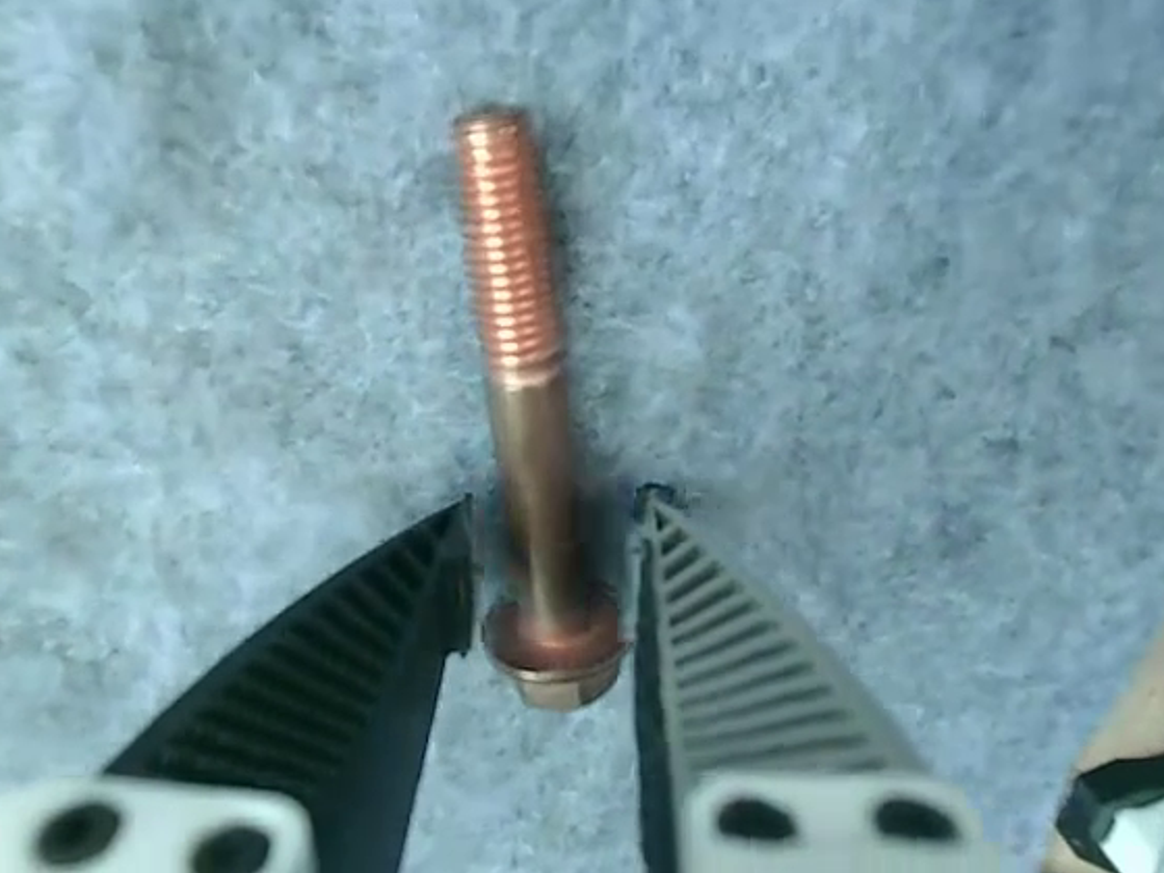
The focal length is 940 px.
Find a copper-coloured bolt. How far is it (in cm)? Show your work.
Pixel: (556, 637)
Opposite edges: (478, 111), (563, 708)
Size in pixels = √((563 − 478)² + (708 − 111)²) = 603 px
Actual size ≈ 7.4 cm
Distance from the camera = focal length × actual size ÷ size in pixels = 940 × 7.4 ÷ 603 = 11.5 cm
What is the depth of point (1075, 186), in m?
0.113
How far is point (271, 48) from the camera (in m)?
0.096
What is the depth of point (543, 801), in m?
0.152
